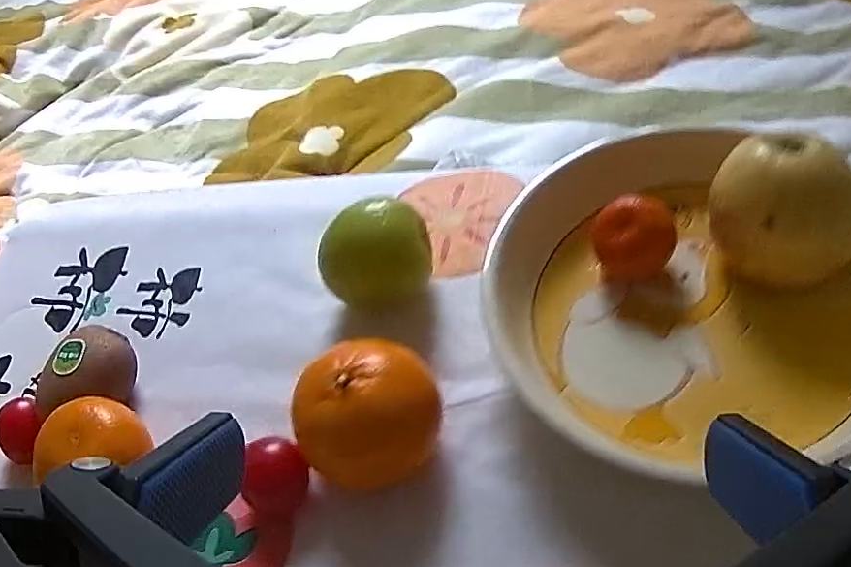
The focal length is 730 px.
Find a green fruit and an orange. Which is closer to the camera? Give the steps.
Green fruit: at (376, 254), depth ≈ 33.1 cm
Orange: at (365, 407), depth ≈ 26.4 cm
Compare the depths: 26.4 < 33.1
Closer: orange
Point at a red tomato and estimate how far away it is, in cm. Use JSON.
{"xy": [274, 464], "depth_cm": 27.6}
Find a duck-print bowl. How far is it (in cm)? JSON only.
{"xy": [630, 372], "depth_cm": 30.0}
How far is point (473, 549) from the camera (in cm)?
26.2
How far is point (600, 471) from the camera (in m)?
0.276
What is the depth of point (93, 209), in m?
0.462
